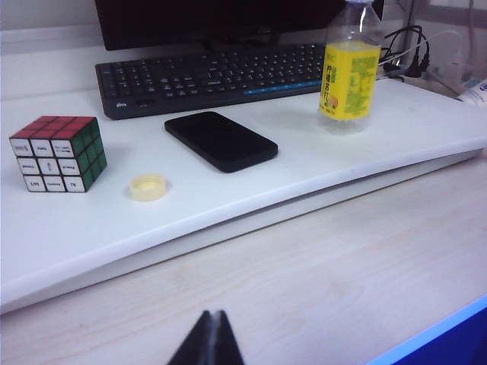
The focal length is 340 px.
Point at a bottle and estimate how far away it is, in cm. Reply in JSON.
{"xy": [354, 33], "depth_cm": 39.6}
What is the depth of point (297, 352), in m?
0.26
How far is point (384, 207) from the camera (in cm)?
41.4
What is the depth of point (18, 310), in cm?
28.8
